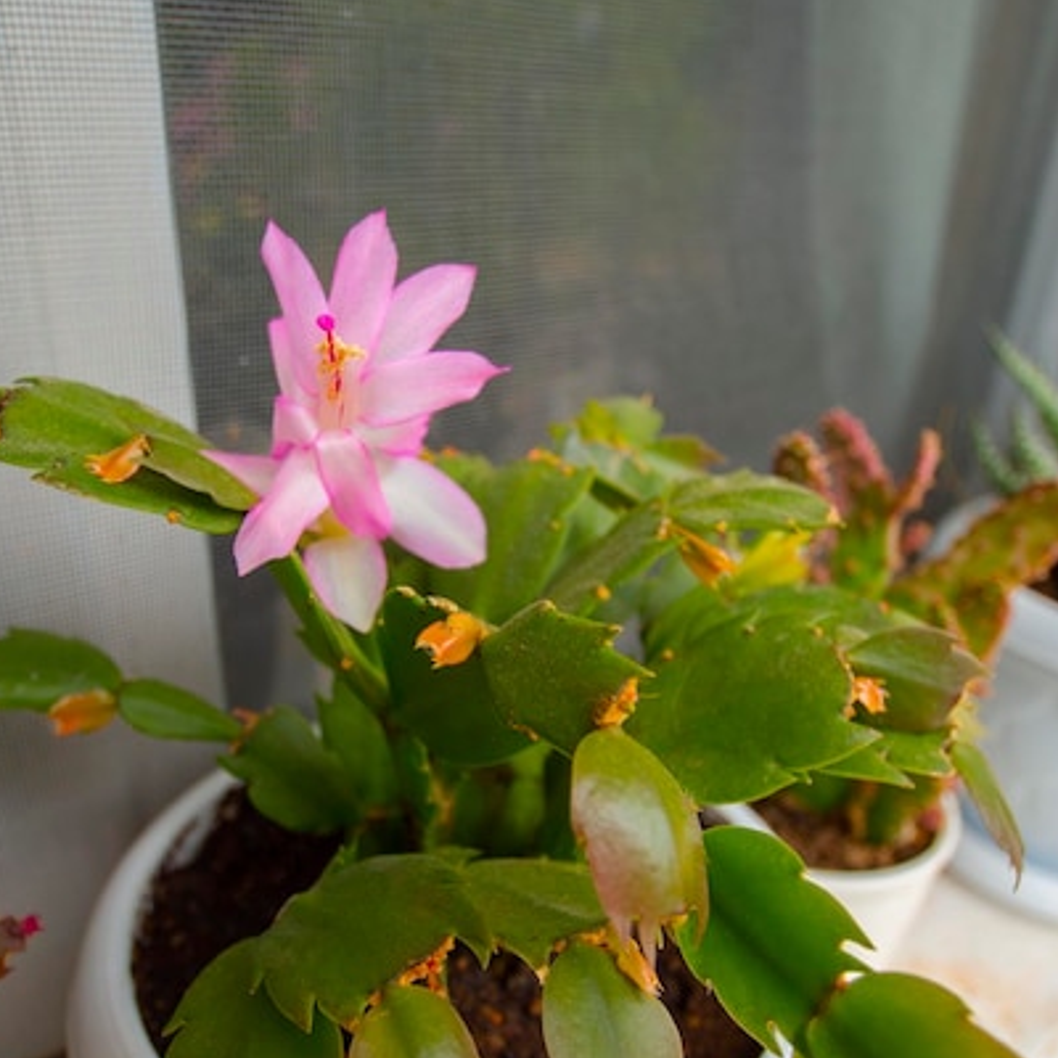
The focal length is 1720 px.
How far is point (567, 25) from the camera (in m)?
0.439
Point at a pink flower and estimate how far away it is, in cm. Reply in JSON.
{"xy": [361, 419], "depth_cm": 29.6}
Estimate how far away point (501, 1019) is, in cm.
35.6
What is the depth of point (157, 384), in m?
0.389
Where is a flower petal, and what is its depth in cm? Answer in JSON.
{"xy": [424, 384], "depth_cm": 29.5}
